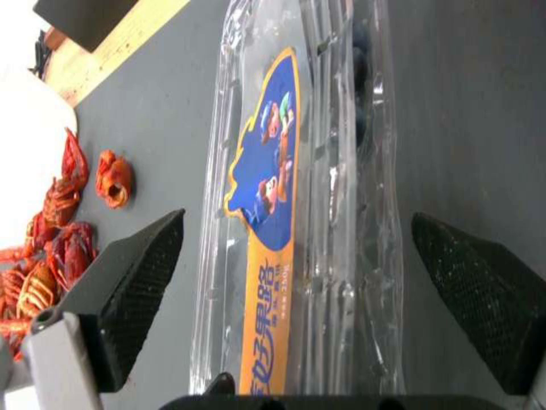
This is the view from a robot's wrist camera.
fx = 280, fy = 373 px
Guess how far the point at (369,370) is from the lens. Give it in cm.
12.7
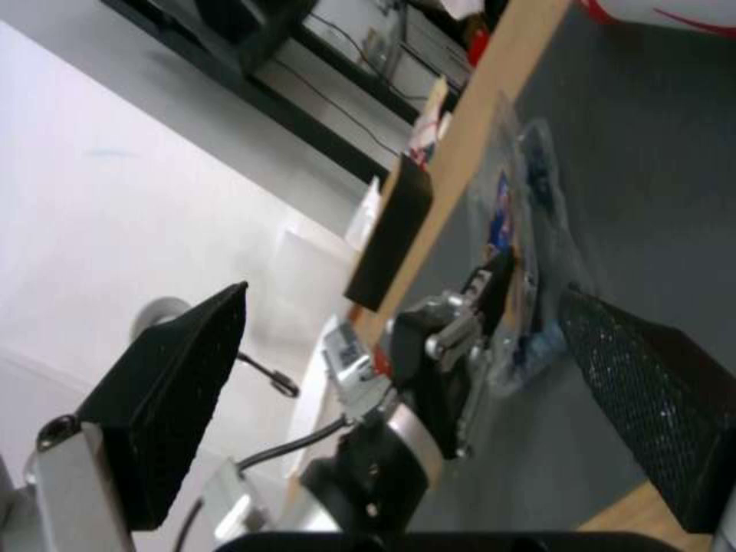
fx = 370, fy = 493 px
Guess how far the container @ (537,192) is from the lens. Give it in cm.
35.9
